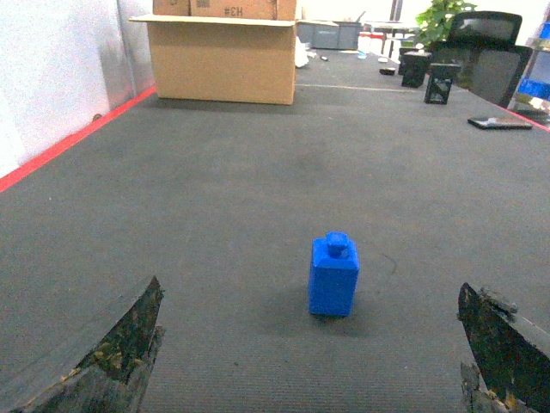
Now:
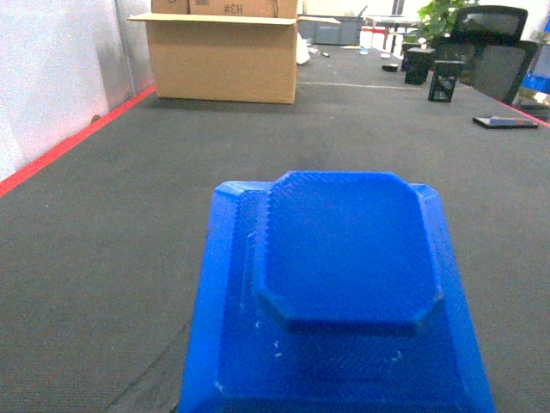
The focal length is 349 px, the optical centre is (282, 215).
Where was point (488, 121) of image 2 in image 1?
[483, 122]
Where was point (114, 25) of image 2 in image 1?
[116, 26]
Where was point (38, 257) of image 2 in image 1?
[41, 246]
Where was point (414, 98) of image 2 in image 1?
[411, 100]
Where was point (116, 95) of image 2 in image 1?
[117, 94]
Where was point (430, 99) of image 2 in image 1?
[426, 101]
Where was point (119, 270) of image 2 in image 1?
[121, 258]
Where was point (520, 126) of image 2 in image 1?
[514, 127]
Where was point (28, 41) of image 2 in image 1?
[32, 40]
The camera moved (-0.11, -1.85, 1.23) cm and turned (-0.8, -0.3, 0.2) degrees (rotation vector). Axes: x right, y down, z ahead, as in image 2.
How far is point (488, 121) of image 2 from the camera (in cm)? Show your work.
Match in image 1: (483, 122)
Lens distortion: small
With the camera's turn undone = (483, 122) rotated by (0.8, 0.3, -0.2) degrees = (486, 116)
Parallax in y = 116 - 121 = -5 px, too small to triangulate
Depth ≈ 101.4 cm
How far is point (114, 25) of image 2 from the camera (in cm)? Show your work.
Match in image 1: (116, 26)
Lens distortion: small
With the camera's turn undone = (116, 26) rotated by (0.8, 0.3, -0.2) degrees = (116, 21)
Parallax in y = 21 - 25 = -4 px, too small to triangulate
Depth ≈ 102.5 cm
